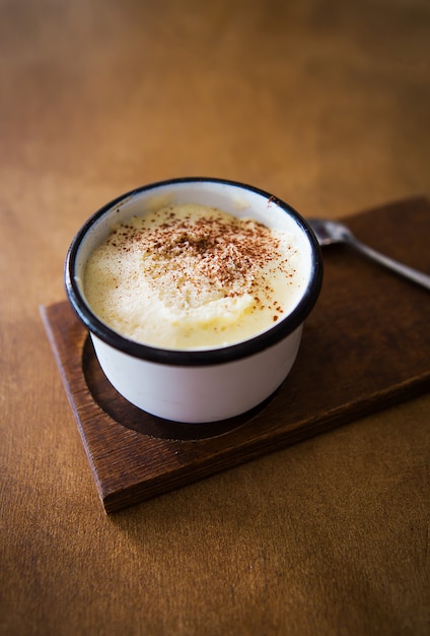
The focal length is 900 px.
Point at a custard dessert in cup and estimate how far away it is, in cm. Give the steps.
Position in the image: (195, 294)
Edge pixels: (65, 283), (314, 302)
Apparent size = sqrt((314 - 65)^2 + (302 - 283)^2) = 250 px
Actual size: about 9.1 cm
Depth = focal length * actual size / apparent size = 900 * 9.1 / 250 = 32.8 cm
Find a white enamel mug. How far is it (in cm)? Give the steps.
Position in the image: (199, 367)
Edge pixels: (197, 178), (197, 422)
Apparent size = 422 - 178 = 244 px
Actual size: about 8.6 cm
Depth = focal length * actual size / apparent size = 900 * 8.6 / 244 = 31.7 cm
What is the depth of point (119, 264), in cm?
34.2
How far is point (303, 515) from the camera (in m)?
0.323
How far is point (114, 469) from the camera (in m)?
0.322
